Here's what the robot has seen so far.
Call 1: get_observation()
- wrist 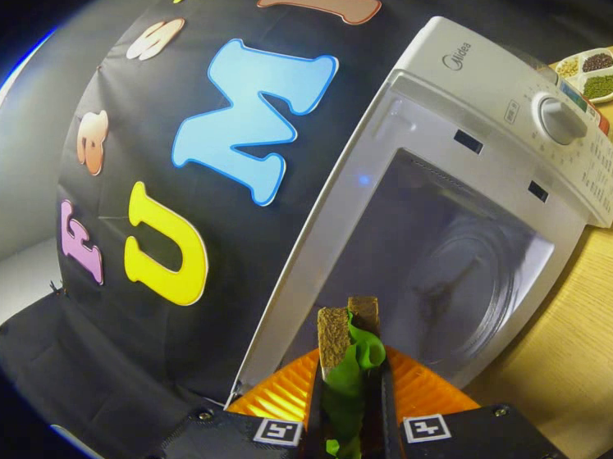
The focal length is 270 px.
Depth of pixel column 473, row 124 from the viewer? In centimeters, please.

12.9

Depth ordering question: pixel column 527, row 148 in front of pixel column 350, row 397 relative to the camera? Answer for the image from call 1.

no

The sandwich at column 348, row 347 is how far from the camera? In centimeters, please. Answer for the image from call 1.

10.9

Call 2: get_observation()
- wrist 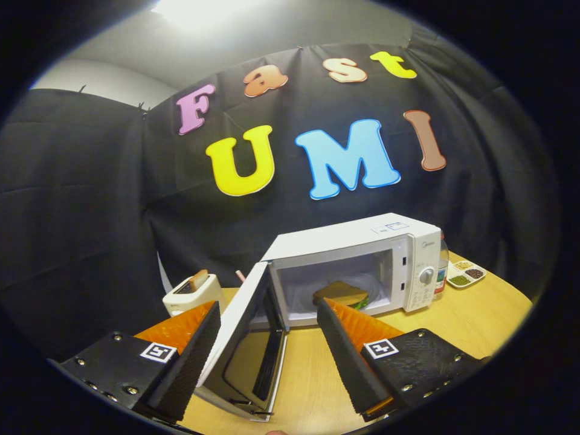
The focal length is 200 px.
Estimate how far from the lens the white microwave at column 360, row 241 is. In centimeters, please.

38.9

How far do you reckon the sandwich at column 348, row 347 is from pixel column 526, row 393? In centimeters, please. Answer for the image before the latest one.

19.5

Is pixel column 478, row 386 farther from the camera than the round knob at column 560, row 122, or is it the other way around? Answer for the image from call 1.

pixel column 478, row 386

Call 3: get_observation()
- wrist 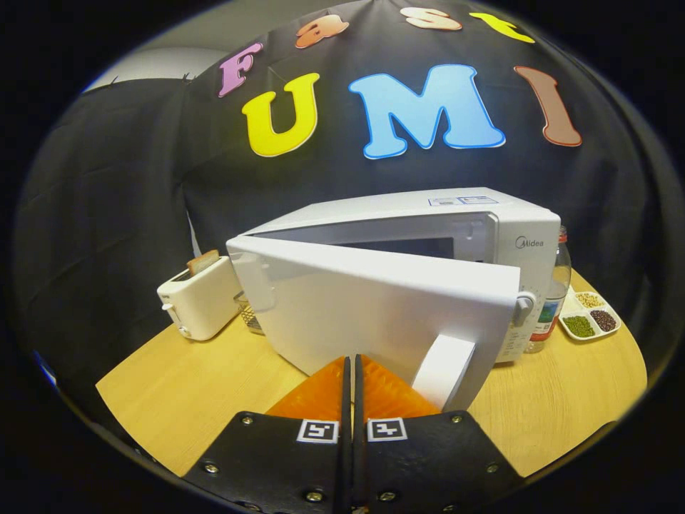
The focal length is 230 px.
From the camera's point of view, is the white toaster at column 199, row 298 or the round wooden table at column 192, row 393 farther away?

white toaster

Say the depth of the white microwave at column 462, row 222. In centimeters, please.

20.0

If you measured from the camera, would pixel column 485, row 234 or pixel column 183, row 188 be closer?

pixel column 485, row 234

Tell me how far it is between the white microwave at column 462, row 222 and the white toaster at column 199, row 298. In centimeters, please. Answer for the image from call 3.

53.8

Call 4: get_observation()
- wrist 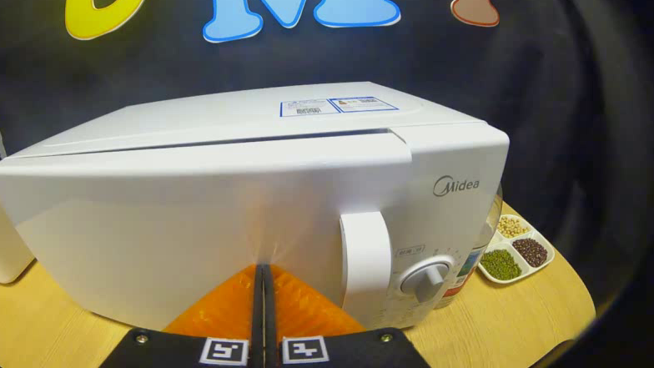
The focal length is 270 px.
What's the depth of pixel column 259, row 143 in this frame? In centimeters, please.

12.3

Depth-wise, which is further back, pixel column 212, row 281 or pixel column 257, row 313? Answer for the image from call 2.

pixel column 212, row 281

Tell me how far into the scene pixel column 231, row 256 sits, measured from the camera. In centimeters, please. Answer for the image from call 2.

83.3

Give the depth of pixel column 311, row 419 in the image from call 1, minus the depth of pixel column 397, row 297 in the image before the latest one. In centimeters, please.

-5.3

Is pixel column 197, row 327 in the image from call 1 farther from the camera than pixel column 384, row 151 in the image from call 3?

yes

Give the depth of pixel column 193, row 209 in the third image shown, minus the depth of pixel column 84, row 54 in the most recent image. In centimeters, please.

49.8

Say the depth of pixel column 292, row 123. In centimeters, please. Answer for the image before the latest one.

58.5

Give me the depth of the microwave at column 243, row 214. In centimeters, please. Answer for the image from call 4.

12.2

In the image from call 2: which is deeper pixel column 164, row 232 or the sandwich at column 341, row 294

pixel column 164, row 232

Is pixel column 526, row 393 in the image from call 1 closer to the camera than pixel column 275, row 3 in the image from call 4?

yes

